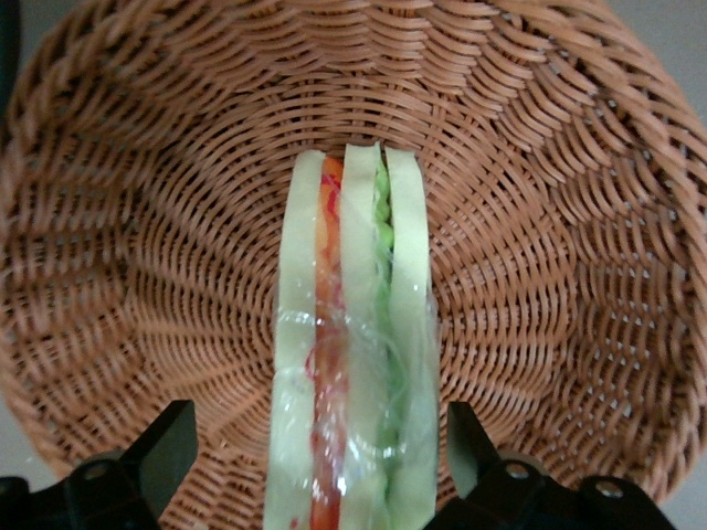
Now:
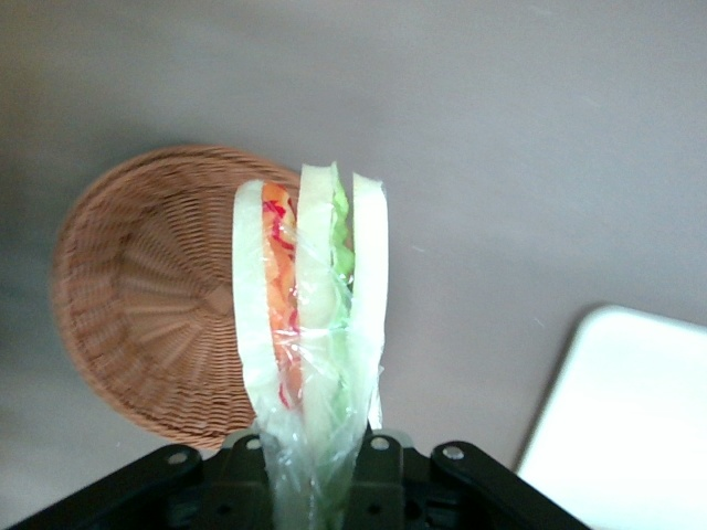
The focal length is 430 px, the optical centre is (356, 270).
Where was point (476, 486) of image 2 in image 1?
on the gripper
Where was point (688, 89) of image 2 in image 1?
out of view
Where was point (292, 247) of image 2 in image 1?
moved
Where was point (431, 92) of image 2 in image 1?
out of view
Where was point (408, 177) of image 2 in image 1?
out of view
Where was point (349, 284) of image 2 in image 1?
moved
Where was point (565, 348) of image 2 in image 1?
out of view
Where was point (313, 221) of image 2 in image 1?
moved
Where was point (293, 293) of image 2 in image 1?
moved
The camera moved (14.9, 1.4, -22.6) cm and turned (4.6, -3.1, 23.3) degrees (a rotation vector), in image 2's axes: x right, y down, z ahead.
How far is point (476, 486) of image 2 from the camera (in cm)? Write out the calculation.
Match in image 1: it moves with the camera, so can't triangulate
Estimated depth ≈ 9.8 cm
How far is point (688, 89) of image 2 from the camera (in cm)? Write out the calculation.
Match in image 1: out of view, so can't triangulate
Estimated depth ≈ 37.6 cm
